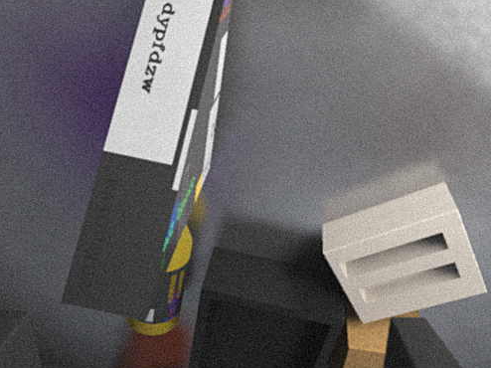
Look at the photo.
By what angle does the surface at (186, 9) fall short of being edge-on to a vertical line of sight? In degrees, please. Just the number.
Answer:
45
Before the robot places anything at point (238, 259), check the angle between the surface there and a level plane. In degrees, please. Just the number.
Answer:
90
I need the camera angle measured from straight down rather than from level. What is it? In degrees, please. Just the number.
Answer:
32
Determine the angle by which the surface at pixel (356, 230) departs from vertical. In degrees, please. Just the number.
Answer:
0
